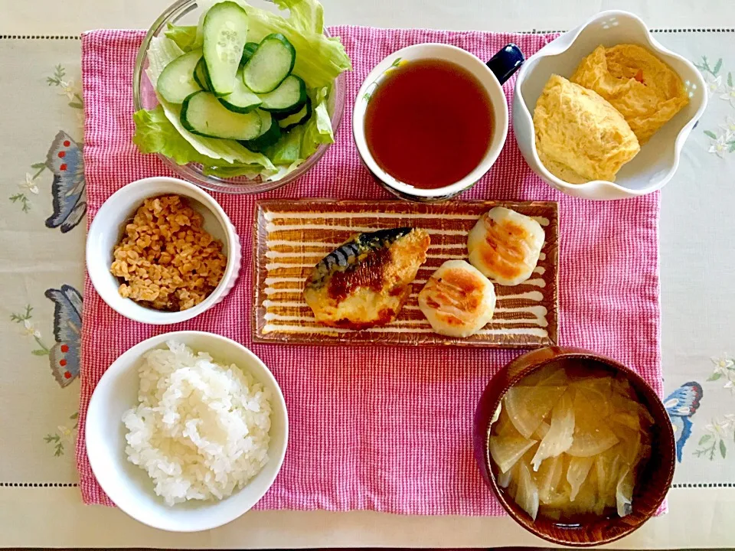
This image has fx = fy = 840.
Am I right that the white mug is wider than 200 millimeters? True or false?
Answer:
false
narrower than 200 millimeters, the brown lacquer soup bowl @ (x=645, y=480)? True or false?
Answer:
true
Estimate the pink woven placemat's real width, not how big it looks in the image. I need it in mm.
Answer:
roughly 381 millimeters
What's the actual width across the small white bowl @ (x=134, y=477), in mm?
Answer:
roughly 119 millimeters
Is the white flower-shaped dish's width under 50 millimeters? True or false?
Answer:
false
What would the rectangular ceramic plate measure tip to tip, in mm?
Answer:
roughly 191 millimeters
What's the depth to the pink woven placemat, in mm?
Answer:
roughly 538 millimeters
